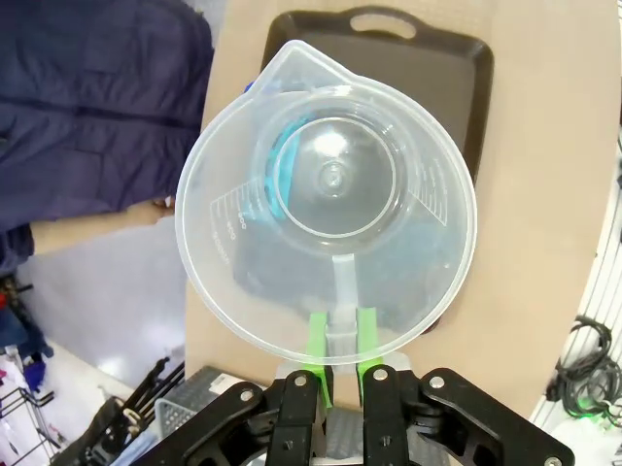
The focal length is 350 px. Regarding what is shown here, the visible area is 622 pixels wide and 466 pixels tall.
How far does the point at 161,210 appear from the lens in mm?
676

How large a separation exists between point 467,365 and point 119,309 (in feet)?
6.232

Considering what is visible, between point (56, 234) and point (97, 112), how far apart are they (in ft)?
0.739

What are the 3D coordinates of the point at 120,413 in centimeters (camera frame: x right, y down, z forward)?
(-72.0, 65.1, 106.7)

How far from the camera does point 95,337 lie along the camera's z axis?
190.6 cm

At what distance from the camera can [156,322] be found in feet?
5.682

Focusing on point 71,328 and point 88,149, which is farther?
point 71,328

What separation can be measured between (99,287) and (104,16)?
1853 mm

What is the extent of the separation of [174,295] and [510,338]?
157.4 cm

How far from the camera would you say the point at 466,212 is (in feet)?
0.331

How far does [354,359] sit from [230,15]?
0.506 meters

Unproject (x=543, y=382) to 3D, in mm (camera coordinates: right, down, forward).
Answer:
(362, 227, 440)

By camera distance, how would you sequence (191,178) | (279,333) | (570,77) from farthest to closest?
(570,77) → (279,333) → (191,178)

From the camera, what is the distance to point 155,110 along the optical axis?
0.470m

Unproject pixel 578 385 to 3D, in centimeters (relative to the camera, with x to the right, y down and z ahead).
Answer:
(54.0, 30.0, 52.8)

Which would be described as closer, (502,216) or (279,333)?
(279,333)

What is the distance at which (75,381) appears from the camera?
208.4cm

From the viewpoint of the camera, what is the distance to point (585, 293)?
0.522 m

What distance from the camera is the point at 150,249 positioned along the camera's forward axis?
64.77 inches

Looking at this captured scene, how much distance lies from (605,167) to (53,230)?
0.840 meters

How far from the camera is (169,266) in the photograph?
1.633 meters

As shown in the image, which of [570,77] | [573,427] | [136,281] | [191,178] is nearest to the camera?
[191,178]
